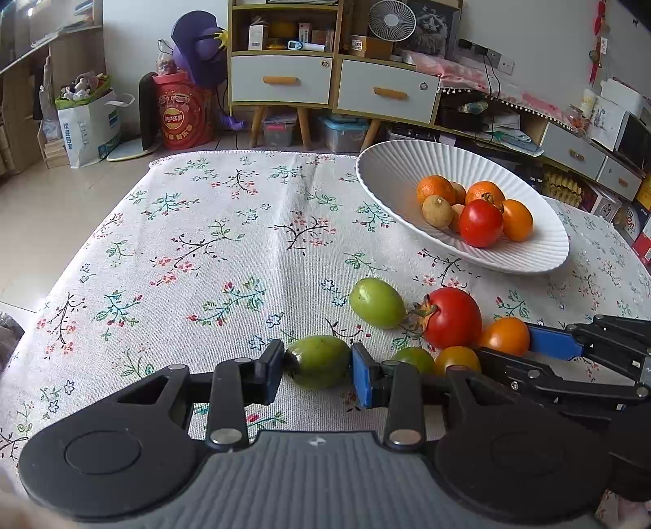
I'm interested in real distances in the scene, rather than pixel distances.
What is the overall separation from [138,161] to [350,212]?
45.45 inches

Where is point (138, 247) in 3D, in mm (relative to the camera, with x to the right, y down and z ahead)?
(-142, -25, 211)

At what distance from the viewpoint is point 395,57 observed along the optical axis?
2.860 feet

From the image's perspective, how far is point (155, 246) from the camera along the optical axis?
0.213m

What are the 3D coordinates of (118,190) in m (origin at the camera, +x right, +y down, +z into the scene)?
(-0.697, -0.309, 0.872)

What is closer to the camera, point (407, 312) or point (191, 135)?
point (407, 312)

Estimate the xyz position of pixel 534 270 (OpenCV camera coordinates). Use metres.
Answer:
(0.143, -0.005, 0.162)

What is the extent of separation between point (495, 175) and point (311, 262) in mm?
234

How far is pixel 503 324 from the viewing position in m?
0.154

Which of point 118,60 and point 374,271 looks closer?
point 374,271

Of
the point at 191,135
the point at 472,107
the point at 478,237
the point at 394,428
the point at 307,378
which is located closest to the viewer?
the point at 394,428

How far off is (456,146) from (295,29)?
0.775 meters

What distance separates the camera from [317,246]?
0.721 feet

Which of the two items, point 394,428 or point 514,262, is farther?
point 514,262

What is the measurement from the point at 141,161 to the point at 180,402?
126.4 centimetres

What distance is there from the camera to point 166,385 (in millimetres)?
78

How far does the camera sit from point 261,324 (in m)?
0.173

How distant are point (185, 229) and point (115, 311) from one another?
3.53 inches

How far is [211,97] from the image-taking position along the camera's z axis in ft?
3.354

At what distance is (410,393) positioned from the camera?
0.079 m

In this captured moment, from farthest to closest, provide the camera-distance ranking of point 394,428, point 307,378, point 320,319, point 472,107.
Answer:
point 472,107 → point 320,319 → point 307,378 → point 394,428

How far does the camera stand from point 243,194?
0.268 metres

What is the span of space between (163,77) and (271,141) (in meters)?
0.525
